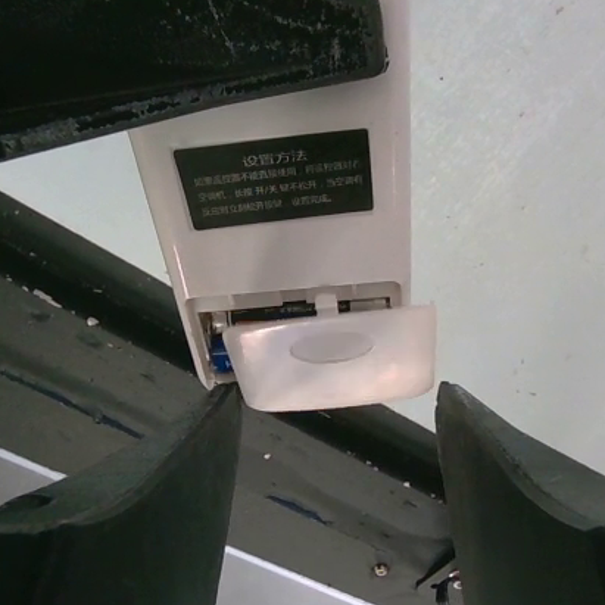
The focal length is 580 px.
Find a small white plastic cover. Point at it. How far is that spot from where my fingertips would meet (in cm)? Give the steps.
Where the fingertips would meet: at (337, 391), depth ≈ 14.9 cm
Small white plastic cover: at (343, 359), depth ≈ 13.1 cm
Ahead = object depth - fingertip depth = 13.1 - 14.9 = -1.8 cm
Right of the fingertips ≈ 0.2 cm
Down from the fingertips ≈ -0.9 cm
Total distance = √(ahead² + right² + down²) = √((-1.8)² + 0.2² + (-0.9)²) = 2.0 cm
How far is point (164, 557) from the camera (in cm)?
8.5
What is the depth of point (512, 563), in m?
0.081
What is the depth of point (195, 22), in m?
0.090
